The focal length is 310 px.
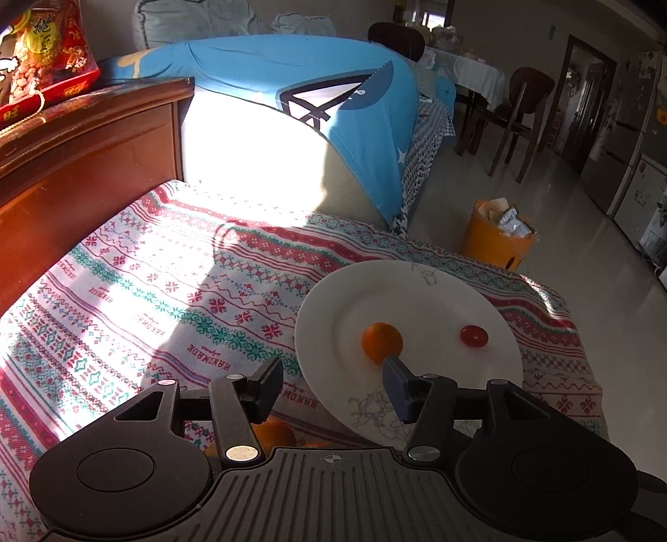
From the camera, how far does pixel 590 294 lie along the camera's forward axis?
109.0 cm

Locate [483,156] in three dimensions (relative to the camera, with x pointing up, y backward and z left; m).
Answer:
(1.039, -2.110, -1.178)

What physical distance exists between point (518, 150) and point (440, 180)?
63.27 inches

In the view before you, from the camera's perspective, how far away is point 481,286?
1.113 feet

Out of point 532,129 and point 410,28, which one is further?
point 532,129

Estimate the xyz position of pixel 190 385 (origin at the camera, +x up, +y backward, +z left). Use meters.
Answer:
(-0.072, -0.206, 0.107)

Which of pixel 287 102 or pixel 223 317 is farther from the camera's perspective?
pixel 287 102

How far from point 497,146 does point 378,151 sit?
2.65 m

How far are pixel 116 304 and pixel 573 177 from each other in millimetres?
4313

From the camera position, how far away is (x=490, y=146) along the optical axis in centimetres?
230.2

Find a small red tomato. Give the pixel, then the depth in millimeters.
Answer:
(474, 335), 260 millimeters

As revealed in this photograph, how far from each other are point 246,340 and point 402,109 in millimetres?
286

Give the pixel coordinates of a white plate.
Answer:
[417, 296]

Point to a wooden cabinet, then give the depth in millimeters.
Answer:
[84, 166], 244 millimeters

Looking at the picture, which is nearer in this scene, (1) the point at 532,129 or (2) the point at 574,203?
(1) the point at 532,129

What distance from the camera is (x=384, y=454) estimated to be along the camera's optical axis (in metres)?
0.06

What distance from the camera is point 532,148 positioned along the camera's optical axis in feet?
5.42

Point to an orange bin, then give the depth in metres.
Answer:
[495, 246], 0.693 metres

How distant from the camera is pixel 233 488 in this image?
0.05 m

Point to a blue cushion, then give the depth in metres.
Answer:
(325, 96), 0.301 metres

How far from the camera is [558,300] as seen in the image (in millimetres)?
340

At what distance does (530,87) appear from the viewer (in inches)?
52.59
